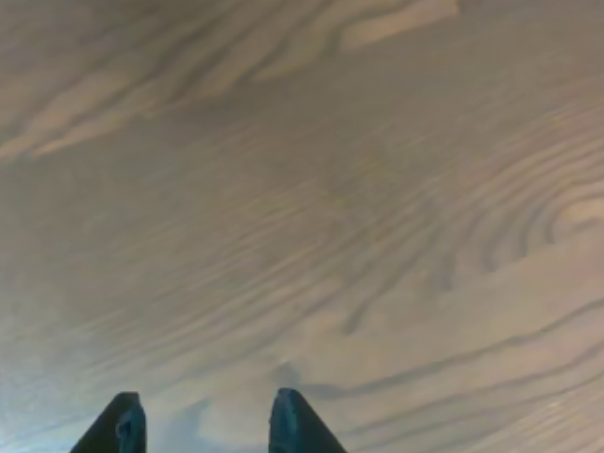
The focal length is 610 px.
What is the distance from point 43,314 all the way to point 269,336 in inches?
5.60

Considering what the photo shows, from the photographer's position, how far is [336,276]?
410 millimetres

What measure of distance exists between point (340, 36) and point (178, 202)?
0.552 ft

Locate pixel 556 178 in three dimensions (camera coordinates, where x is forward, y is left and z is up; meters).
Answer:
(0.471, -0.181, 0.035)

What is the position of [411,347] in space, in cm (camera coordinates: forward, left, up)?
(41.9, -7.0, -8.0)

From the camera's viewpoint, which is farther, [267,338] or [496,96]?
[496,96]

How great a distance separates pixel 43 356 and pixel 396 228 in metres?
0.245

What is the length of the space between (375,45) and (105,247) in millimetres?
238

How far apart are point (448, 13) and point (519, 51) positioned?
2.40 inches

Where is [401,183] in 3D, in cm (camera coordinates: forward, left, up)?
(43.4, -6.7, 3.0)

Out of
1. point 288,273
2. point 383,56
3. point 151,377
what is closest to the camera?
point 151,377

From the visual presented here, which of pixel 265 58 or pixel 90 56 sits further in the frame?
pixel 265 58

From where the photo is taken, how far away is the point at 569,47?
1.614ft

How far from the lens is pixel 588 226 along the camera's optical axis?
47.3cm

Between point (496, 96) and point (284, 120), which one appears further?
point (496, 96)

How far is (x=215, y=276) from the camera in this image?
1.268 feet

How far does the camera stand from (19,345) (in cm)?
34.5

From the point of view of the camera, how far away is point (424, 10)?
460 millimetres

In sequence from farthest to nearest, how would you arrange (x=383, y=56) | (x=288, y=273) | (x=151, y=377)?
(x=383, y=56), (x=288, y=273), (x=151, y=377)

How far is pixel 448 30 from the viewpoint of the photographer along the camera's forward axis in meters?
0.464

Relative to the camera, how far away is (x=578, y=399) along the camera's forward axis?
17.72 inches

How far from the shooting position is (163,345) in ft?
1.216

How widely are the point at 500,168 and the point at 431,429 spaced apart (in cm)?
18.9
